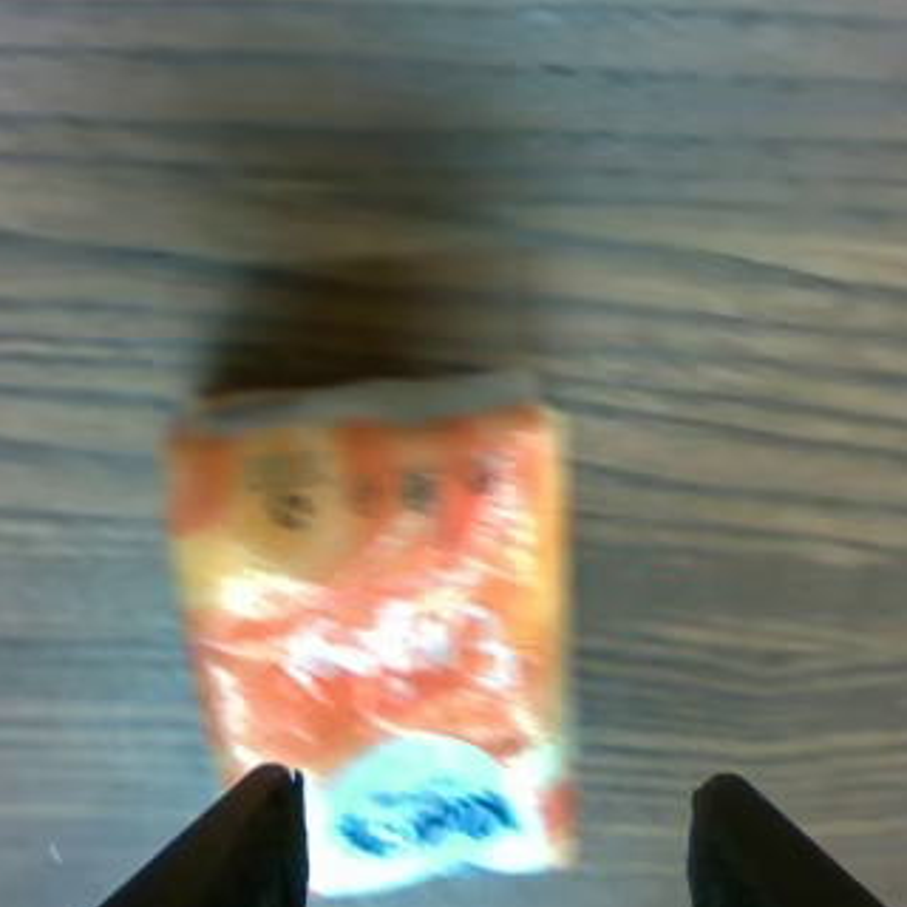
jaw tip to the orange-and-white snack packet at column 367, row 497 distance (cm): 4.3
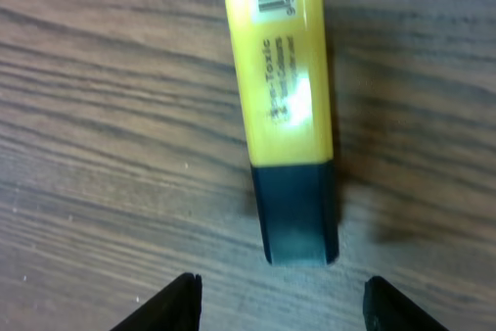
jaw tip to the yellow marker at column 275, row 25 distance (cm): 7.3
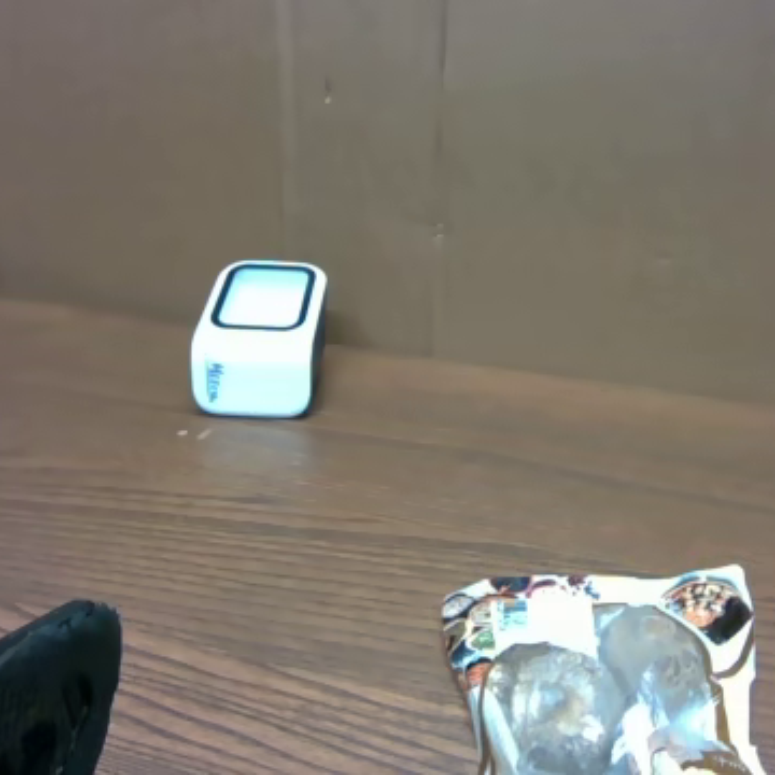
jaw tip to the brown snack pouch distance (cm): 22.5
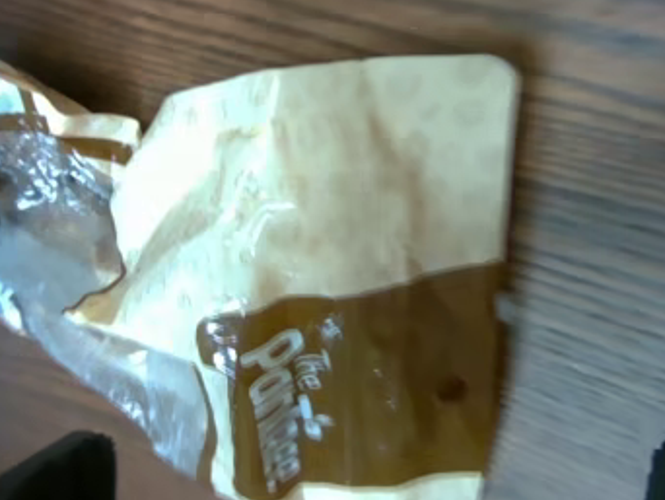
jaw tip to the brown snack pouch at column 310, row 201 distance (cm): 5.8
